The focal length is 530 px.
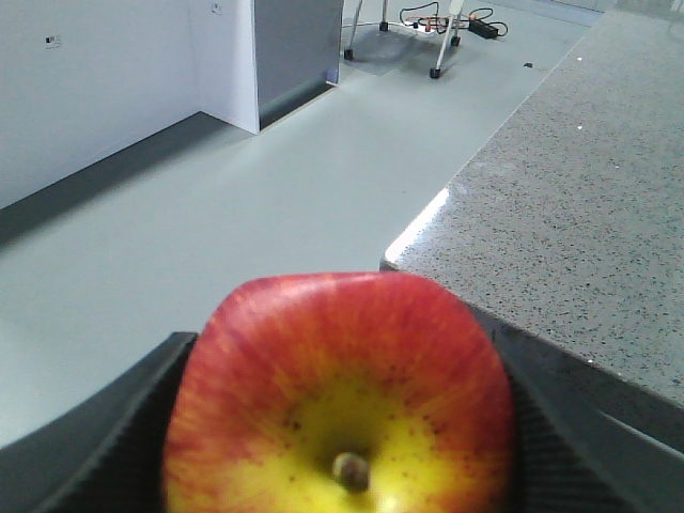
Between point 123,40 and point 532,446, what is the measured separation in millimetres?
2070

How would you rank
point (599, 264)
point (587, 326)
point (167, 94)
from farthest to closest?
point (167, 94) → point (599, 264) → point (587, 326)

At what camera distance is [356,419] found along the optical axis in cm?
8.9

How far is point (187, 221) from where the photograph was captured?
1.73 m

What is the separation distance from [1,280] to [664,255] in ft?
5.29

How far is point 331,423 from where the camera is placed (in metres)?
0.09

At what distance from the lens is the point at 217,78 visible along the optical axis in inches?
84.92

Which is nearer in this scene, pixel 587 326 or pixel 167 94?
pixel 587 326

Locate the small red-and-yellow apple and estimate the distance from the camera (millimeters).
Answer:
(342,353), 61 millimeters

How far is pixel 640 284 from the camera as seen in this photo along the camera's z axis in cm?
41.8

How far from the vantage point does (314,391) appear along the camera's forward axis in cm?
8.8

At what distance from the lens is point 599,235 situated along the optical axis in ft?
1.52

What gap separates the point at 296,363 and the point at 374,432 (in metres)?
0.03

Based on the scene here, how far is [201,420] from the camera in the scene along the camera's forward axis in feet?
0.28

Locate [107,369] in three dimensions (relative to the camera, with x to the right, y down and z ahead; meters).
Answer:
(-0.571, 0.318, 1.294)

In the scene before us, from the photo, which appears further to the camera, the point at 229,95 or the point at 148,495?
the point at 229,95

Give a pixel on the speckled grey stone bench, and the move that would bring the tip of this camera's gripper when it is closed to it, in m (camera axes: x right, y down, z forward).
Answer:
(577, 191), offset (0.227, -0.075, 0.394)

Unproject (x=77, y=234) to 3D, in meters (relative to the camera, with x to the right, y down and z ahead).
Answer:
(-0.825, -0.012, 1.657)

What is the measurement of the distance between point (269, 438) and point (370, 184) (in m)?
1.90
